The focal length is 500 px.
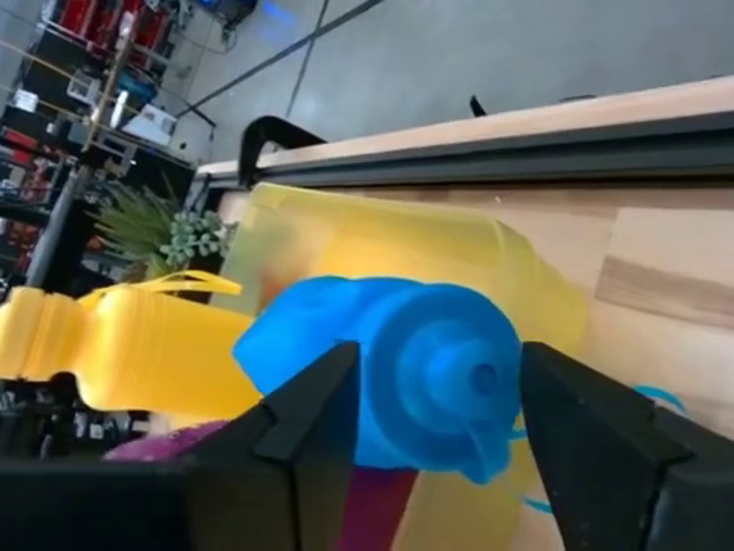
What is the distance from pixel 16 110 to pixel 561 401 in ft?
17.573

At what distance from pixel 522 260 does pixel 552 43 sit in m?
1.462

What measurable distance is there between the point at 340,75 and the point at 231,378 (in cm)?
247.3

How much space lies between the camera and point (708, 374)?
15.9cm

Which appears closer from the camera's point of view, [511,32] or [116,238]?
[116,238]

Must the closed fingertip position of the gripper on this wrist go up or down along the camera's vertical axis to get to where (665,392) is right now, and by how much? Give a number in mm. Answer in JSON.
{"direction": "down", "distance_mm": 21}

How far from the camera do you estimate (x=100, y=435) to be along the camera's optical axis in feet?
2.098

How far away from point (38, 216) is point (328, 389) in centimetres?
153.3

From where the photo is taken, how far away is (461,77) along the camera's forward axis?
1.706m

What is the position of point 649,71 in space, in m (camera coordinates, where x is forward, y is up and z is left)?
(1.119, 0.473, -0.654)

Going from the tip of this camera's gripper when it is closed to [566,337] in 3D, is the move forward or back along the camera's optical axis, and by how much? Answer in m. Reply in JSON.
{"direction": "forward", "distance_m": 0.095}

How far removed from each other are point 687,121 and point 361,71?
93.20 inches

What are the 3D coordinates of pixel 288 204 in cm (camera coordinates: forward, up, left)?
(35.6, 5.0, 5.5)

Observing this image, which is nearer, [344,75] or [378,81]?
[378,81]

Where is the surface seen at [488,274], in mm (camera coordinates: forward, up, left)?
(247, 0, -61)

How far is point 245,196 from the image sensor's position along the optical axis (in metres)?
0.565

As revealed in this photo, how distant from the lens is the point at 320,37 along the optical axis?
9.632 feet

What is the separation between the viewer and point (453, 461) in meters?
0.111

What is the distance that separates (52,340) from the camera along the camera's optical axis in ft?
0.872

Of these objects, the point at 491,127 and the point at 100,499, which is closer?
the point at 100,499

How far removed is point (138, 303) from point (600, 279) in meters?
0.240

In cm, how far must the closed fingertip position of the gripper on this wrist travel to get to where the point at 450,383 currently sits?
0.6

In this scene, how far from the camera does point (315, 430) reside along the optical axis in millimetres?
69

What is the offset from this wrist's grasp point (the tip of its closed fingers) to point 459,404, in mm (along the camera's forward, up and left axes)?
(2, -9, -5)

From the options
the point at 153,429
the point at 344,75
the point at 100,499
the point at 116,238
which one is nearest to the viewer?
the point at 100,499

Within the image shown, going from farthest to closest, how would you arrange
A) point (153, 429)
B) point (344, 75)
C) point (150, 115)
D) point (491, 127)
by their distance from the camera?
1. point (150, 115)
2. point (344, 75)
3. point (153, 429)
4. point (491, 127)

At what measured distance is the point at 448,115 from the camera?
66.57 inches
